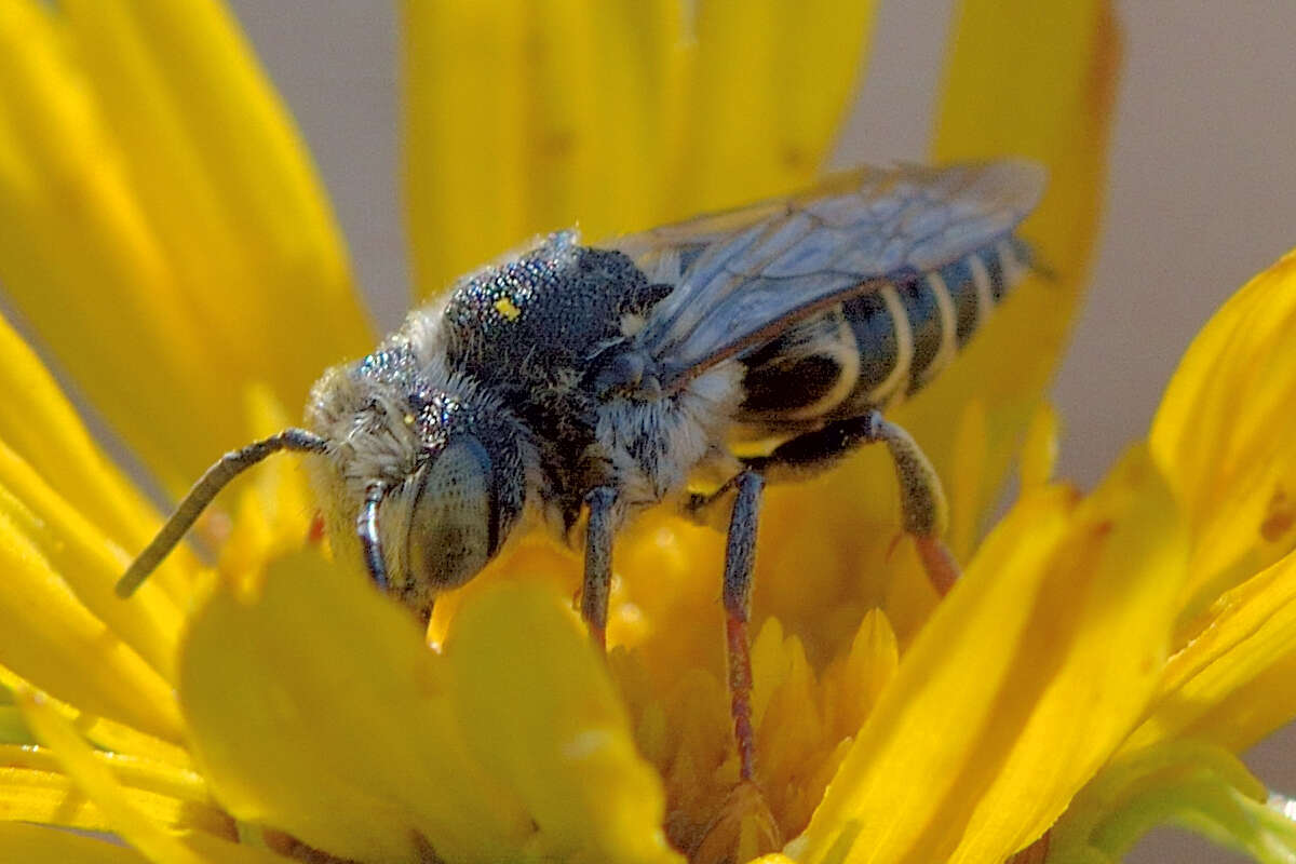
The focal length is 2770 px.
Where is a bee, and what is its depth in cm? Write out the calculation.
Position in the image: (656, 388)
Edges: (118, 589), (1025, 258)
Size in the image = √((1025 − 118)² + (589 − 258)²) = 966 px
Actual size ≈ 1.1 cm
Distance from the camera = focal length × actual size ÷ size in the image = 2770 × 1.1 ÷ 966 = 3.2 cm
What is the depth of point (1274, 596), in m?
0.027
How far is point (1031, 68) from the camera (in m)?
0.037
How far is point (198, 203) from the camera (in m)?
0.038
